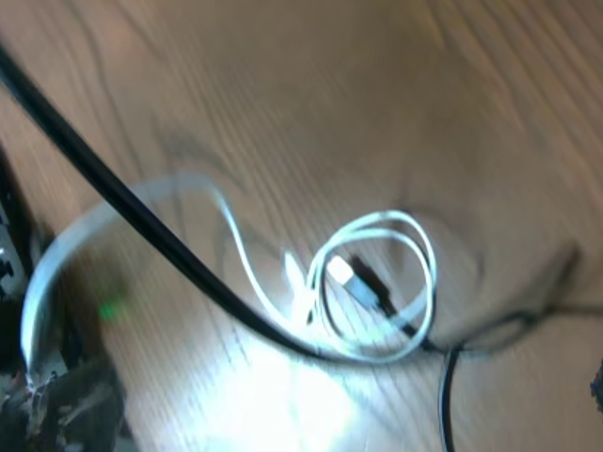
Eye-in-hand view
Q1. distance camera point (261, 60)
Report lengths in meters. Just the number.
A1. 0.388

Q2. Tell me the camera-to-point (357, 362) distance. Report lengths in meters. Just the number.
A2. 0.329

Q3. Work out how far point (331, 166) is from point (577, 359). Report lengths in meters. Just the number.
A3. 0.207

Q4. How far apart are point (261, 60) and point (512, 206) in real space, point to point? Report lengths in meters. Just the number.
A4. 0.227

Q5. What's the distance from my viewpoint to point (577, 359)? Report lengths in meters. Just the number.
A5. 0.271

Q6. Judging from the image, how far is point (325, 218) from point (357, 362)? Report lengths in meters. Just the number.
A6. 0.105

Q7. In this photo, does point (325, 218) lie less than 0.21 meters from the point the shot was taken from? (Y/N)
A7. N

